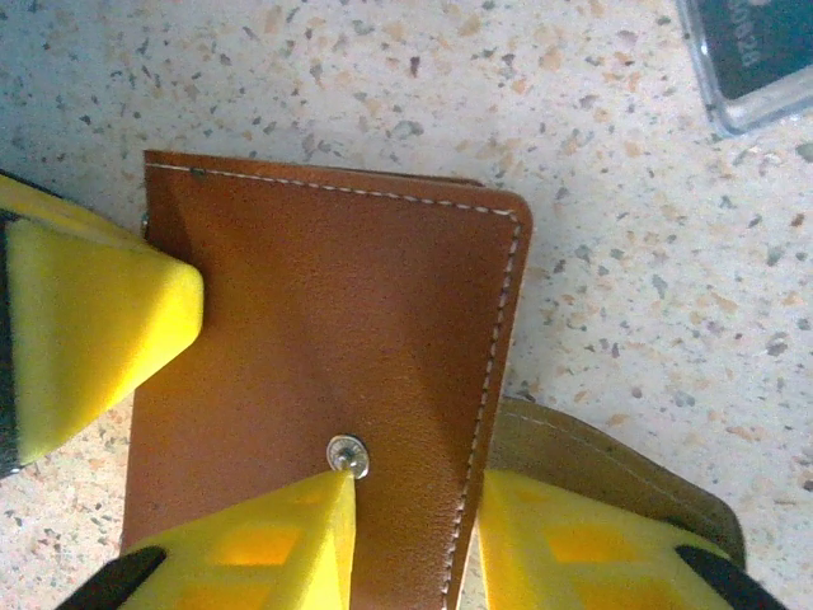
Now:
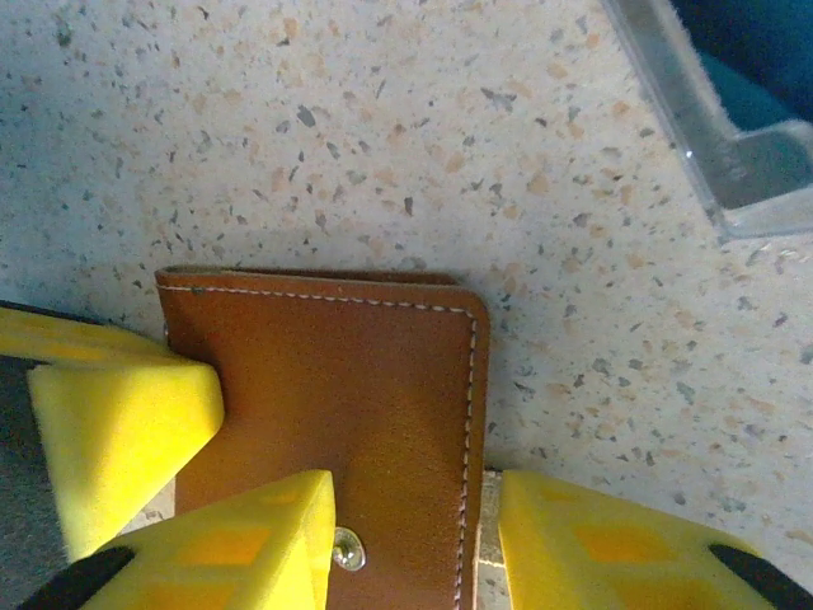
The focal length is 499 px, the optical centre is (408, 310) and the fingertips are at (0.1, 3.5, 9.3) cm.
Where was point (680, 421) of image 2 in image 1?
[649, 314]
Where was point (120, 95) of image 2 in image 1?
out of view
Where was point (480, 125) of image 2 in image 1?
out of view
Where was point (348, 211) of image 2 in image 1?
[348, 64]
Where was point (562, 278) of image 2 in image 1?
[559, 160]
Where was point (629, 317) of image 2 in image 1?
[618, 205]
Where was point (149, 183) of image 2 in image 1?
[117, 3]
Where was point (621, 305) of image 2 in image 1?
[612, 193]
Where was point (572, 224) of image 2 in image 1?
[577, 105]
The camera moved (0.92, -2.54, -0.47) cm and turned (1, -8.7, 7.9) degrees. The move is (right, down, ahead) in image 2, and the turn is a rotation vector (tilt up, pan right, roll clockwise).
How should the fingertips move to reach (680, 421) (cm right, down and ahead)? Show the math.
Same point in image 1: (649, 314)
Lens distortion: small
Without the rotation = (649, 314) rotated by (-1, 8.7, -7.9) degrees = (749, 282)
Disparity in y = 282 − 421 = -139 px
Pixels from centre = 282 − 310 = -28 px
Depth = (focal length × move down − pixels from centre × move ahead) ÷ disparity = (499 × (-2.54) − (-28) × (-0.47)) ÷ (-139) = (-1267.46 − 13.16) ÷ (-139) = -1280.62 ÷ (-139) = 9.2 cm
Right of the camera = (x − centre x) × depth ÷ focal length = (680 − 408) × 9.2 ÷ 499 = 5.0 cm
Down from the camera = (y − centre y) × depth ÷ focal length = (421 − 310) × 9.2 ÷ 499 = 2.0 cm
From the fingertips = (right, down, depth) − fingertips = (5.0, 2.0, 9.2) − (0.1, 3.5, 9.3) = (4.9, -1.5, -0.1) cm
Between the fingers? maybe
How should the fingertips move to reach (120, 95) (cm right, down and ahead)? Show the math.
Same point in image 1: out of view, so can't triangulate
Depth by eye ≈ 12.0 cm
Right of the camera = (x − centre x) × depth ÷ focal length = (120 − 408) × 12.0 ÷ 499 = -6.9 cm
Down from the camera = (y − centre y) × depth ÷ focal length = (95 − 310) × 12.0 ÷ 499 = -5.2 cm
From the fingertips = (right, down, depth) − fingertips = (-6.9, -5.2, 12.0) − (0.1, 3.5, 9.3) = (-7.0, -8.7, 2.7) cm
Between the fingers? no
